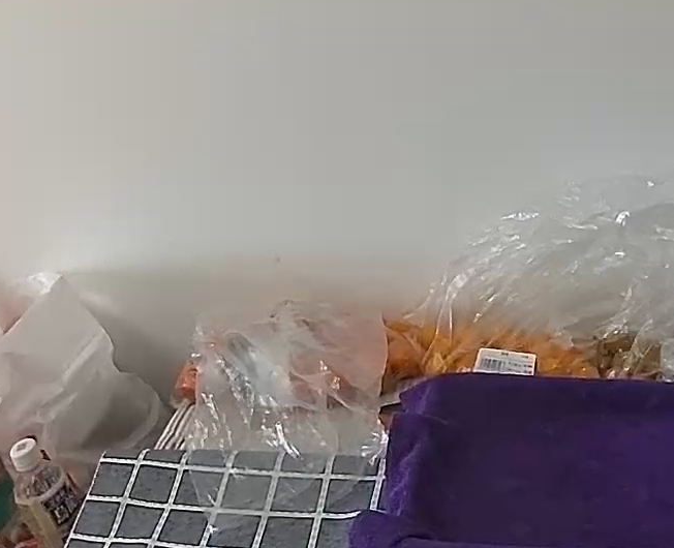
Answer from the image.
farther target (the purple fabric tray located at x=629, y=492, the point at x=492, y=88) = the point at x=492, y=88
viewer distance to the point at x=537, y=17 = 0.56 m
point-to-point distance the point at x=537, y=17–the purple fabric tray located at x=629, y=492 = 0.44 m
camera-to-point at x=422, y=66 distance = 0.60 m
